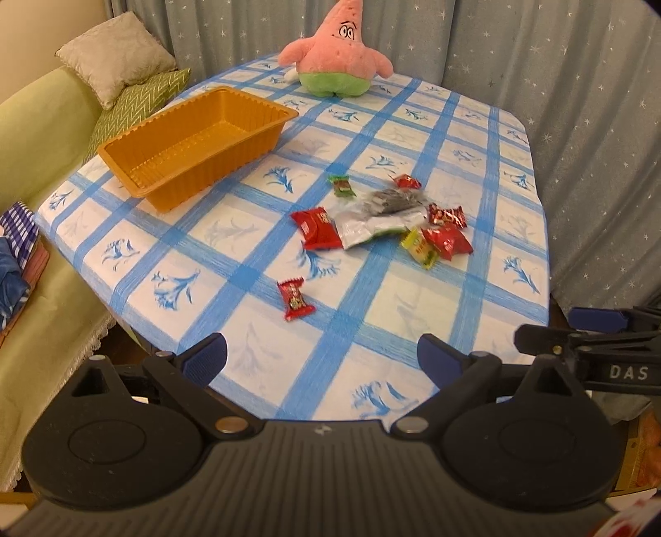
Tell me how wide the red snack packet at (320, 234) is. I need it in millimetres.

My estimate is 36 millimetres.

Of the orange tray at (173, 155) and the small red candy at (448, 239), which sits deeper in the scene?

The more distant is the orange tray.

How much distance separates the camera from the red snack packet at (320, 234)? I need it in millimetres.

Estimated at 347 millimetres.

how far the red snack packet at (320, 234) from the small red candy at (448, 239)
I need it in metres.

I get 0.148 metres.

